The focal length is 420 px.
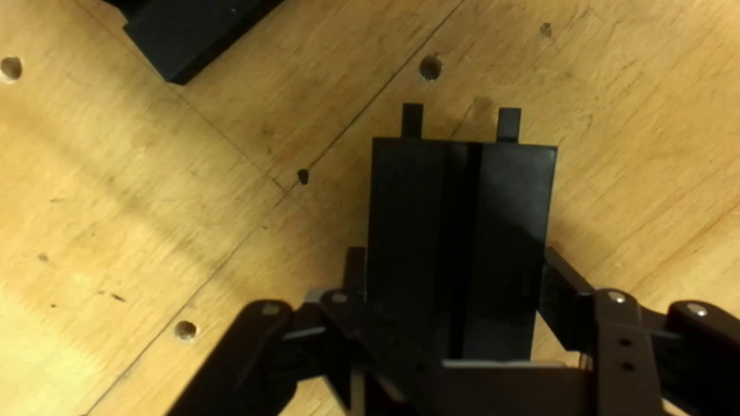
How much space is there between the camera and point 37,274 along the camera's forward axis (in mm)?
192

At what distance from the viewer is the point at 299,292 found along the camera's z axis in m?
0.192

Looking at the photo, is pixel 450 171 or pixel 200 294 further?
pixel 200 294

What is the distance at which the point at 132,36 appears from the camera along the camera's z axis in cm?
16.2

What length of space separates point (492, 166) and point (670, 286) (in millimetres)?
114

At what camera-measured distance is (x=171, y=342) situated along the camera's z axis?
0.643 ft

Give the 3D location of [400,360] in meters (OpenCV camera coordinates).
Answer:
(0.006, 0.031, 0.088)

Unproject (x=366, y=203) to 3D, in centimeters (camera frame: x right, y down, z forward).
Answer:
(-0.2, -0.3, 18.5)

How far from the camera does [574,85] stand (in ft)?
0.580

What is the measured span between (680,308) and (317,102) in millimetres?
143

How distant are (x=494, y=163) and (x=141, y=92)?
147mm

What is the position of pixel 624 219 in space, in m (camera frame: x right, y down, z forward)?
(0.110, 0.004, 0.185)

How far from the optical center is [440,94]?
17.8cm

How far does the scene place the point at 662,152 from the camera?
0.181 m

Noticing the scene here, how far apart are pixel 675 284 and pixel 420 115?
0.459 ft

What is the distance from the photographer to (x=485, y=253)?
0.149 m

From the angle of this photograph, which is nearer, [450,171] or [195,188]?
[450,171]

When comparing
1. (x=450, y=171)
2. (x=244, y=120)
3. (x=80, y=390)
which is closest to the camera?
(x=450, y=171)

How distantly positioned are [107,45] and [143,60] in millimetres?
15

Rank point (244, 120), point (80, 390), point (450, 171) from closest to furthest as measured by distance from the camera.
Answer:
point (450, 171), point (244, 120), point (80, 390)

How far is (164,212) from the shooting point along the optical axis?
0.612ft
